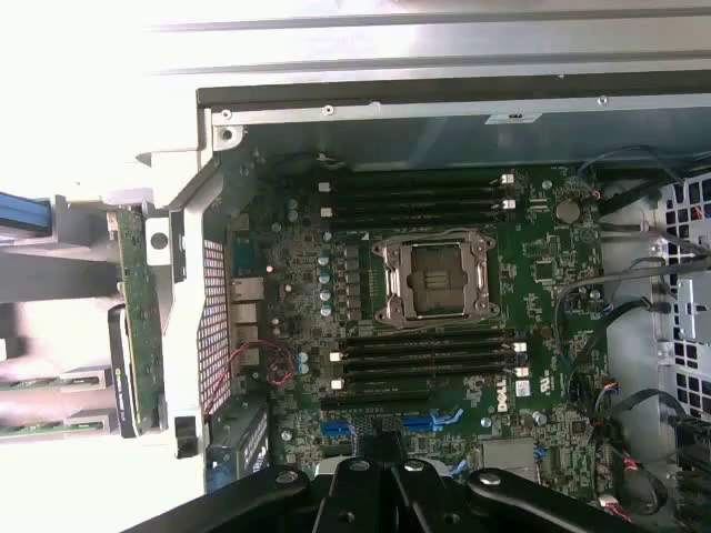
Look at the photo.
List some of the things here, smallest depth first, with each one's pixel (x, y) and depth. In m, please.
- black cable: [700, 264]; 0.292 m
- green circuit board: [143, 324]; 0.316 m
- black cable: [641, 395]; 0.346 m
- blue plastic part: [438, 422]; 0.347 m
- blue plastic part: [328, 429]; 0.352 m
- black cable: [659, 493]; 0.352 m
- blue plastic part: [412, 423]; 0.353 m
- blue plastic part: [243, 250]; 0.354 m
- black cable: [680, 242]; 0.357 m
- black cable: [600, 329]; 0.358 m
- green circuit board: [324, 287]; 0.359 m
- green motherboard: [422, 301]; 0.359 m
- blue plastic part: [540, 453]; 0.359 m
- black cable: [611, 204]; 0.379 m

